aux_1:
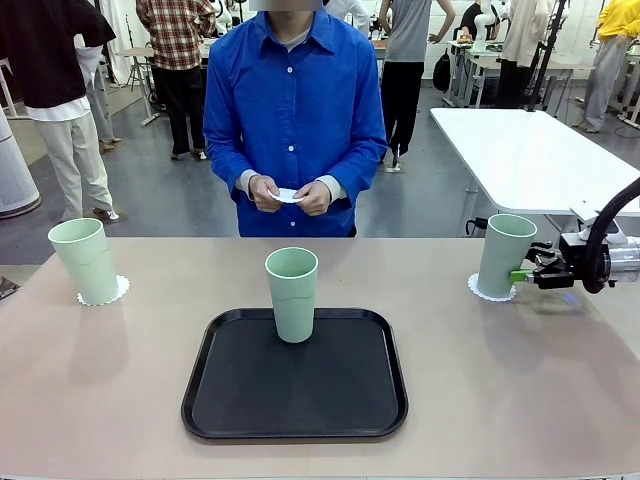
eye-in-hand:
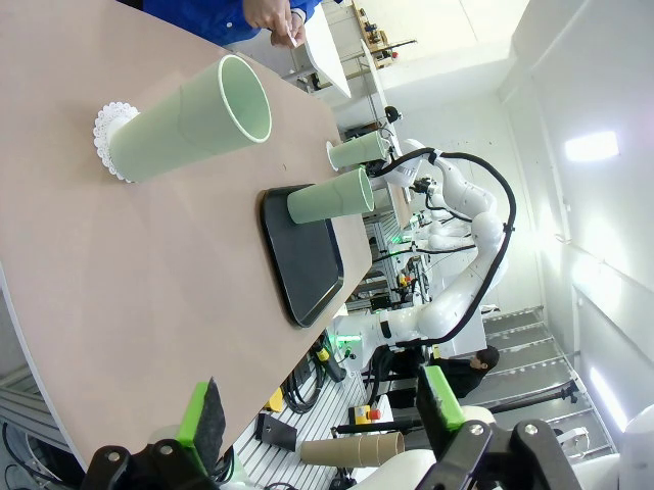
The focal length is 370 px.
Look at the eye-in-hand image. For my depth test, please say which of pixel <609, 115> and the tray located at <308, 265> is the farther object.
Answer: pixel <609, 115>
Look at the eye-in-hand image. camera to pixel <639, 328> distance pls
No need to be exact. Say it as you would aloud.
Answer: seven feet
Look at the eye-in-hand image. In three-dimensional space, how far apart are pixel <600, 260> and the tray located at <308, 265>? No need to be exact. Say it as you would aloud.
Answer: eleven feet
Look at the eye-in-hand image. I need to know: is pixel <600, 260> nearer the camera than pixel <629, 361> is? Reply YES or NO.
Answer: NO
